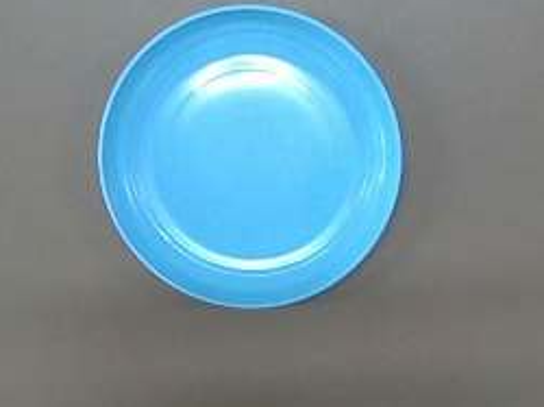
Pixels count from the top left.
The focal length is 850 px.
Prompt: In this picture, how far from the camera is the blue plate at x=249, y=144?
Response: 56.6 cm.

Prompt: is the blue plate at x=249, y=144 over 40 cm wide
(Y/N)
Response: N.

